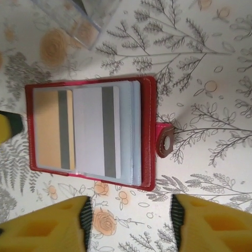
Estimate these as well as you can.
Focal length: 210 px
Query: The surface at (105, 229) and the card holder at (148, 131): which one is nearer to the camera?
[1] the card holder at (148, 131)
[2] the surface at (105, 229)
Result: 1
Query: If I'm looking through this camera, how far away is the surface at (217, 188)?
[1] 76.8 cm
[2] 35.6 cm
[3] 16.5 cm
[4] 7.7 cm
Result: 3
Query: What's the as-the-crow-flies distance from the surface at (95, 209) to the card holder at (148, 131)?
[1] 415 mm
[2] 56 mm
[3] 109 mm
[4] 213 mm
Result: 3
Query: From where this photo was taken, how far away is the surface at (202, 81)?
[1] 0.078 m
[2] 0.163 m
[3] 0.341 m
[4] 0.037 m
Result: 2
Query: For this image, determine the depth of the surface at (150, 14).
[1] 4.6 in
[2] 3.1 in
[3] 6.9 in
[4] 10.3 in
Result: 3
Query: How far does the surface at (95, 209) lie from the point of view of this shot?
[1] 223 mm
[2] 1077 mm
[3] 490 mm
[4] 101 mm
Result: 1
